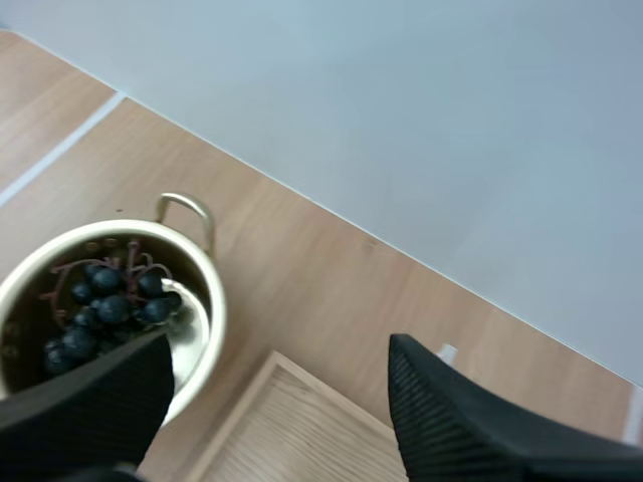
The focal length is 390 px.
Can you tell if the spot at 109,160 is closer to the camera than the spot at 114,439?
Nope.

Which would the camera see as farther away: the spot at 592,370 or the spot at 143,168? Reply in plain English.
For the spot at 592,370 versus the spot at 143,168, the deeper object is the spot at 143,168.

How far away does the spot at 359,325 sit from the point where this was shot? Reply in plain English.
Relative to the camera, the spot at 359,325 sits at a depth of 35.5 centimeters.

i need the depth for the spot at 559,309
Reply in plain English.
The range from the camera to the spot at 559,309 is 32.3 centimeters.

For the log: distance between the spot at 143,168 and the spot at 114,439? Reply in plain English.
The distance from the spot at 143,168 to the spot at 114,439 is 38.0 centimeters.

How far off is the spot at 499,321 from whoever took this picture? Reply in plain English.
The distance from the camera to the spot at 499,321 is 36.4 centimeters.

